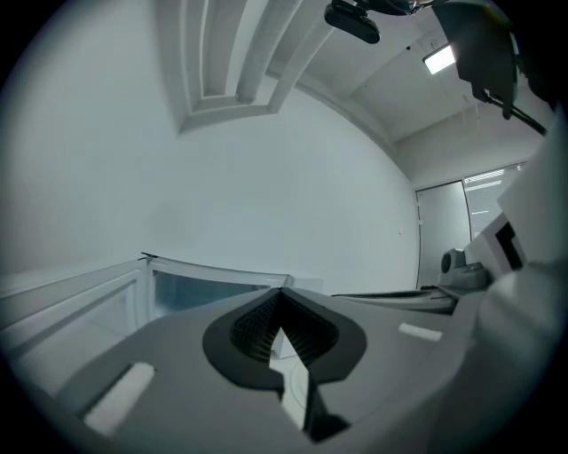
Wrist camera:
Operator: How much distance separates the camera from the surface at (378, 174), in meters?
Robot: Roughly 1.310m.
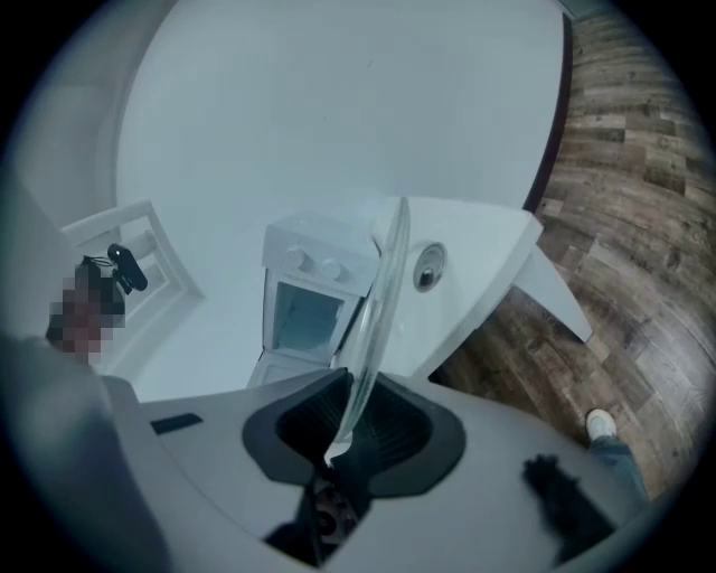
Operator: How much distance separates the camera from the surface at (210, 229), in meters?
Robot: Roughly 0.632m.
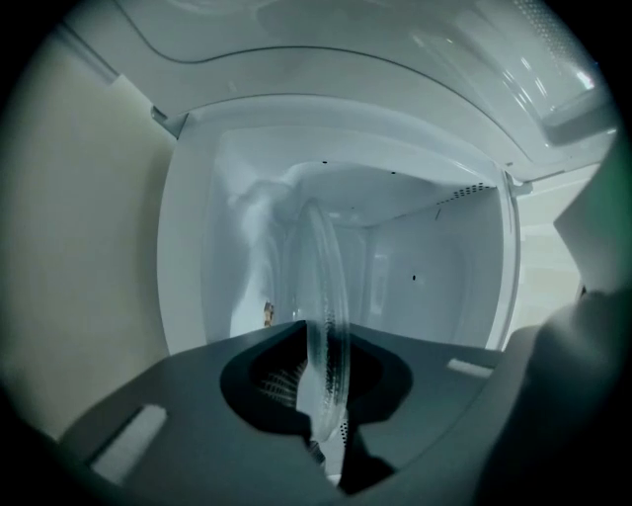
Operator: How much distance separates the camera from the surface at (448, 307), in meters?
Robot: Roughly 0.118m.
